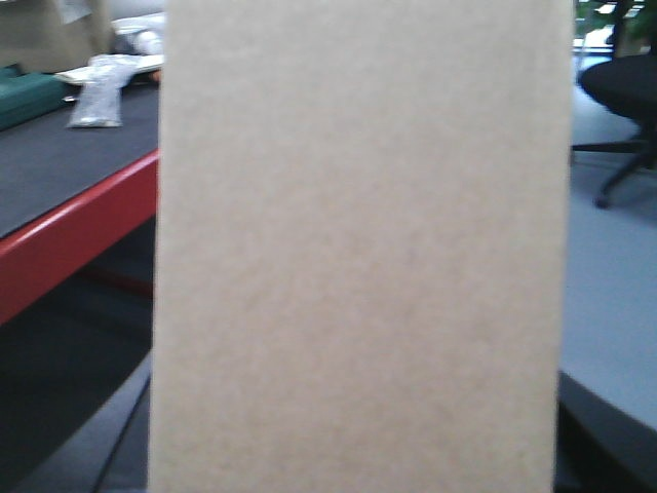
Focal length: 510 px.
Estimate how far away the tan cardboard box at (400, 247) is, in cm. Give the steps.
True span ≈ 5.4 cm
Edges: (156, 240), (564, 252)
Span in pixels = √((564 - 156)² + (252 - 240)²) = 408 px
Distance from the camera = focal length · true span / span in pixels = 510 · 5.4 / 408 = 6.8 cm
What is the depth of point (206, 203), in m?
0.068
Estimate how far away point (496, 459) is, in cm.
6.7
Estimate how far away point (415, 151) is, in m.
0.067
